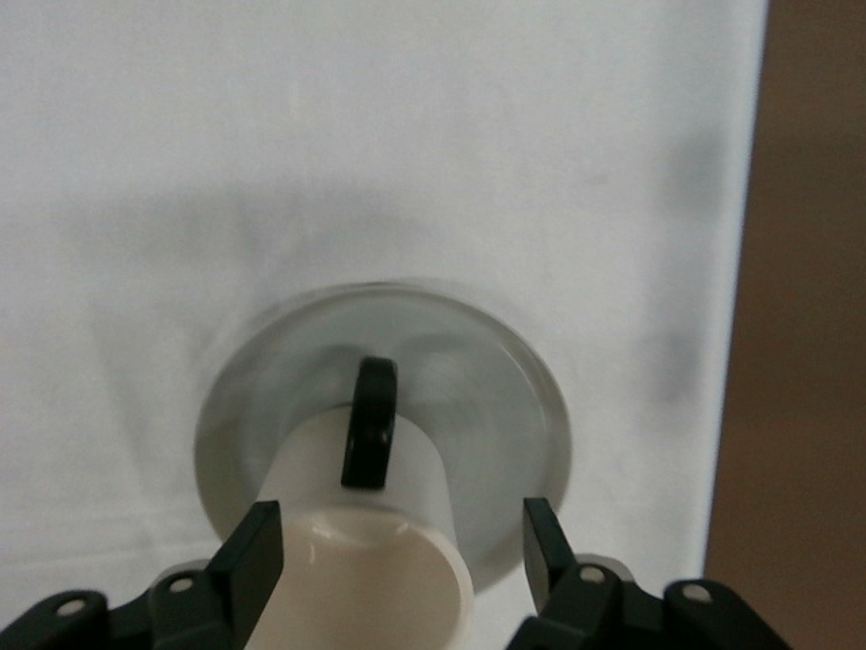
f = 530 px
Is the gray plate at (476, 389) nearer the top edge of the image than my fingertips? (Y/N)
Y.
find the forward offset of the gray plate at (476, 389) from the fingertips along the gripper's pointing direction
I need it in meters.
Estimated 0.094 m.
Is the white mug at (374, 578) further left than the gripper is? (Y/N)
Y
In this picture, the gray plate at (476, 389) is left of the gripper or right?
I'd say right.
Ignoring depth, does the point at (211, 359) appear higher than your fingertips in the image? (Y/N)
Y.
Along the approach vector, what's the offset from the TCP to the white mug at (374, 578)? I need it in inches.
Looks like 1.2 in.
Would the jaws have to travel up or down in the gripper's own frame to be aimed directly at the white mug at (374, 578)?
The gripper should go down.
